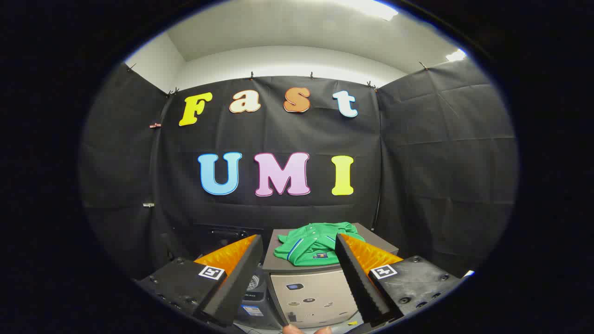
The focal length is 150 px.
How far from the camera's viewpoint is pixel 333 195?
100.4 centimetres

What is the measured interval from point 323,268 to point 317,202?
0.683m

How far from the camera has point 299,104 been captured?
3.305 feet

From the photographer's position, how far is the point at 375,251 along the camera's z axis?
0.096 metres

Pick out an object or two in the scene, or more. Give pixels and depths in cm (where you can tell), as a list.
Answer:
- green shirt (313,245): 39.6 cm
- cabinet (306,292)

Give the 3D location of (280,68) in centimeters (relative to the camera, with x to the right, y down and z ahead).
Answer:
(-17.6, -104.0, 100.9)

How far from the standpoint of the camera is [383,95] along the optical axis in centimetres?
100.3

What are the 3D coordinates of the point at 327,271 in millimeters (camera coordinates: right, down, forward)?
(70, 291, 311)

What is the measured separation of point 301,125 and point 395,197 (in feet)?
2.918

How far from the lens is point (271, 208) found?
3.075 feet

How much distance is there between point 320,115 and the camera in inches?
40.17

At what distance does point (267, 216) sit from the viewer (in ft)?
3.047

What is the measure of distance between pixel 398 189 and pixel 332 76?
119.1cm

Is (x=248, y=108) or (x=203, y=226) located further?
(x=248, y=108)

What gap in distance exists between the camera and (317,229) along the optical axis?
1.622ft

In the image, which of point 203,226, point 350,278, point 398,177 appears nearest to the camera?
point 350,278

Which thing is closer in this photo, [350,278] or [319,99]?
[350,278]

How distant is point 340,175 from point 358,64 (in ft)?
4.528
